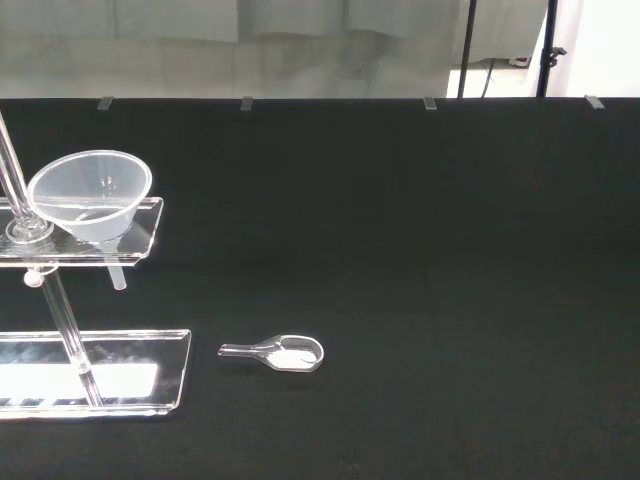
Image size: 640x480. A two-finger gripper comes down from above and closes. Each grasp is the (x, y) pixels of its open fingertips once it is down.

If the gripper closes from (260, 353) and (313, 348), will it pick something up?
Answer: No

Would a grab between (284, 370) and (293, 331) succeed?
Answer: Yes

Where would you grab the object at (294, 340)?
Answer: [[287, 368], [291, 333]]

